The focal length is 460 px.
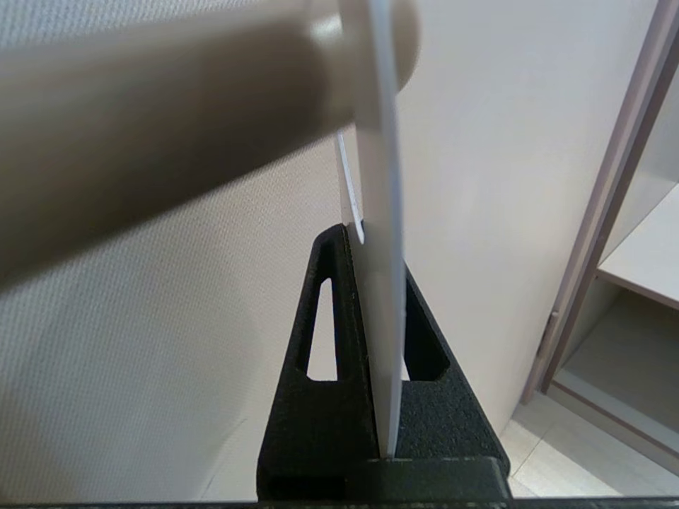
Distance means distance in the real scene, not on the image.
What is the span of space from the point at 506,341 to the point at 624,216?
0.37 meters

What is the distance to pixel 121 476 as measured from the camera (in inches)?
7.93

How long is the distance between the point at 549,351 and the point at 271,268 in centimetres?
94.1

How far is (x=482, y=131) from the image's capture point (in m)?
0.37

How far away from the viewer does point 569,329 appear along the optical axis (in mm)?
998

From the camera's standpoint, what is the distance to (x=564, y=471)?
103.2 centimetres

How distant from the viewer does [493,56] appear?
0.33m

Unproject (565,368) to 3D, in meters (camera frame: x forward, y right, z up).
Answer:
(1.140, 0.545, -0.276)

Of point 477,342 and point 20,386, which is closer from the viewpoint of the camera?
point 20,386

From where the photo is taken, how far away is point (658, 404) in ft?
3.59

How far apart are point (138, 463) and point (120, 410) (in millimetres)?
36

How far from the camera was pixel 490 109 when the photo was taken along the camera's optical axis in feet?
1.19

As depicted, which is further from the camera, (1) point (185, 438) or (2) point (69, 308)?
(1) point (185, 438)

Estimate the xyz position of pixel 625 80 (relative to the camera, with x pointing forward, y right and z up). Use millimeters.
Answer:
(670, 400, 245)

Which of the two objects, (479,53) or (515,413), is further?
(515,413)

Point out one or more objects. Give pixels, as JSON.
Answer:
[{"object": "thin card", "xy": [384, 297]}]

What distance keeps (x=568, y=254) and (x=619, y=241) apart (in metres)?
0.20

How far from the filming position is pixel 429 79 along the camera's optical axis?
28.0 centimetres
